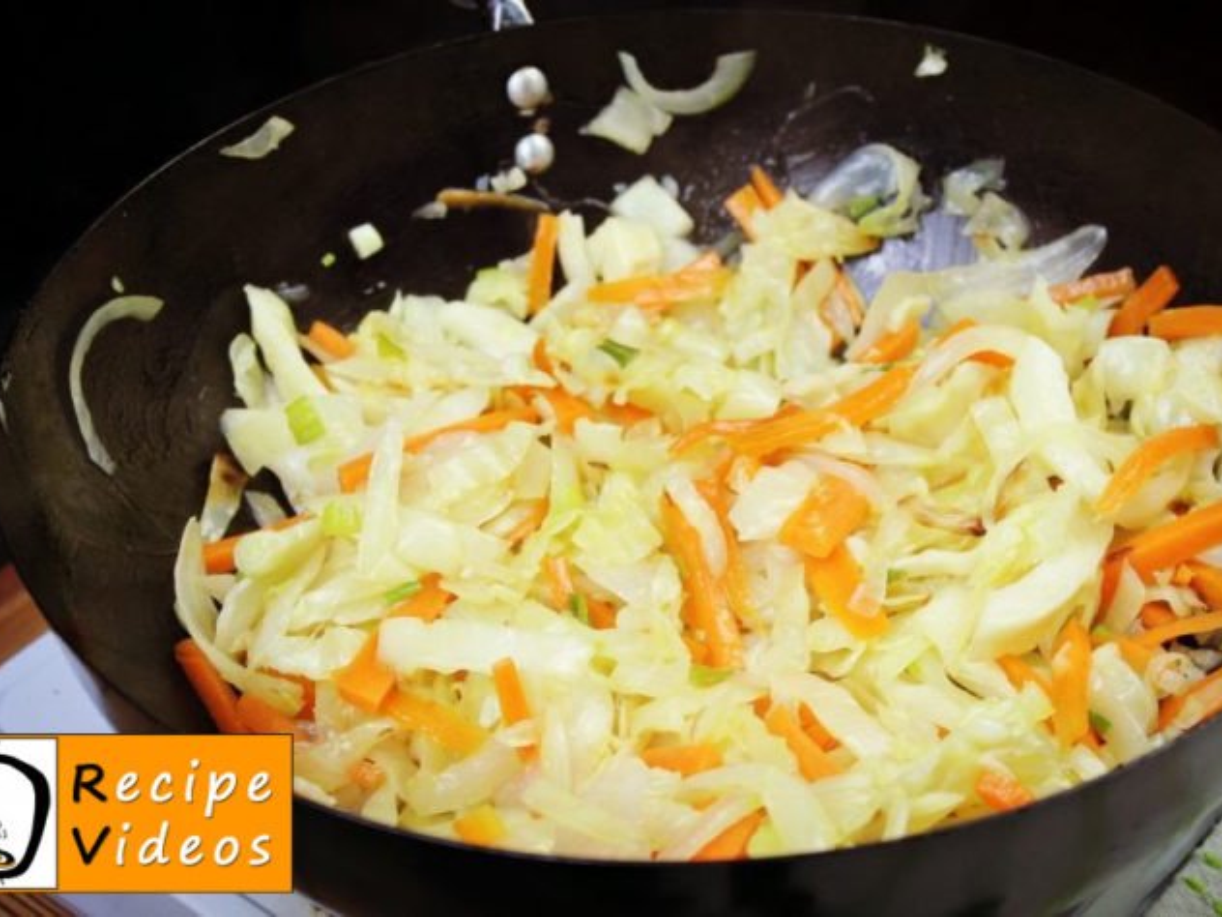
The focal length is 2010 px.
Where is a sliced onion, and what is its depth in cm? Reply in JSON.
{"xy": [82, 351], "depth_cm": 47.5}
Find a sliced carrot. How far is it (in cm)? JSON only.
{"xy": [1213, 527], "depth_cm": 45.8}
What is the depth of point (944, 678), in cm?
44.7
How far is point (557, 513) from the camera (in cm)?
48.0
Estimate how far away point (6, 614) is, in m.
0.527
